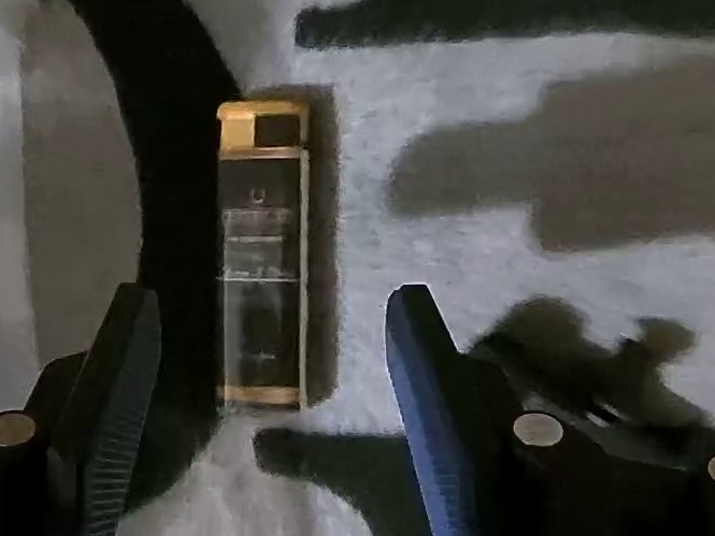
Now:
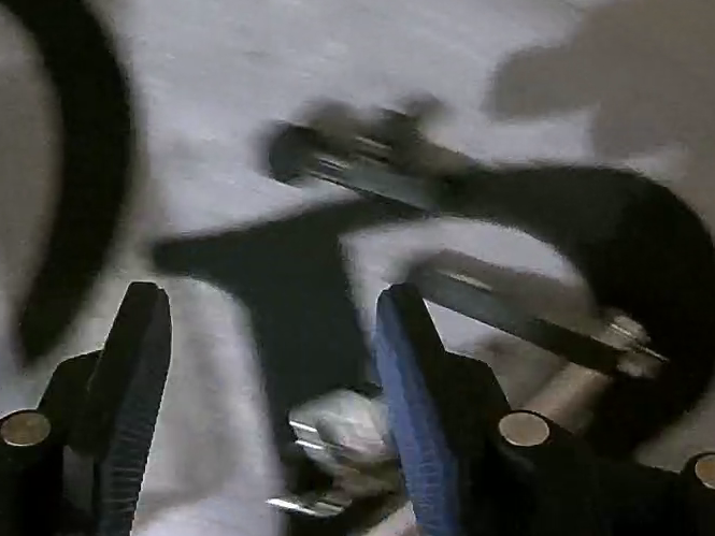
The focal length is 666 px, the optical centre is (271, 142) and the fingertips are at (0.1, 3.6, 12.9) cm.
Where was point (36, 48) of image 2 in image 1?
[120, 87]
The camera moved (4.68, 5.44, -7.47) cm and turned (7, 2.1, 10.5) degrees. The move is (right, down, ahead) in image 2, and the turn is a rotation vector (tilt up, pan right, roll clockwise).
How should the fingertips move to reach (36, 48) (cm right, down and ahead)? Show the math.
In image 1: (120, 87)
Lens distortion: small
Corrected for the turn = (120, 87) rotated by (-7, -2.1, -10.5) degrees = (94, 199)
Disparity in y = 199 − 48 = 151 px
Pixels from centre = 199 − 142 = 57 px
Depth = (focal length × move down − pixels from centre × move ahead) ÷ disparity = (666 × 5.44 − 57 × (-7.47)) ÷ 151 = (3623.04 − (-425.79)) ÷ 151 = 4048.83 ÷ 151 = 26.8 cm
Right of the camera ≈ -10.0 cm
Down from the camera ≈ -4.0 cm
From the fingertips = (right, down, depth) − fingertips = (-10.0, -4.0, 26.8) − (0.1, 3.6, 12.9) = (-10.1, -7.6, 13.9) cm
Would the fingertips close on that exact spot? no
